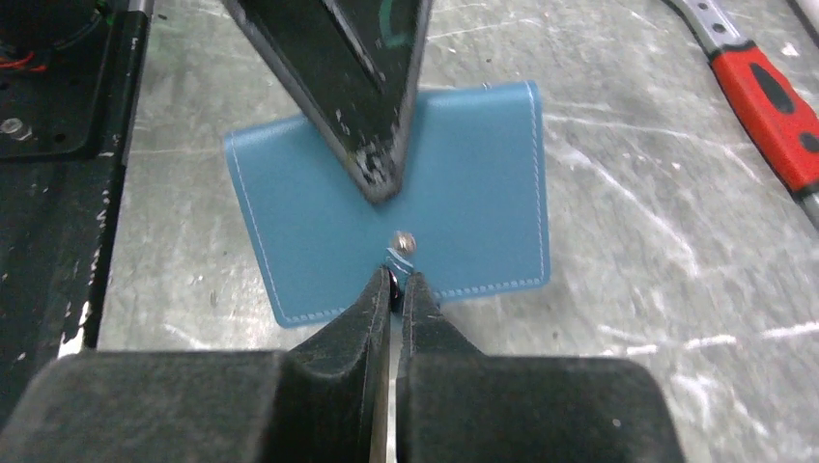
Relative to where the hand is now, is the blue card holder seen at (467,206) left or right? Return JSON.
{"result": "right"}
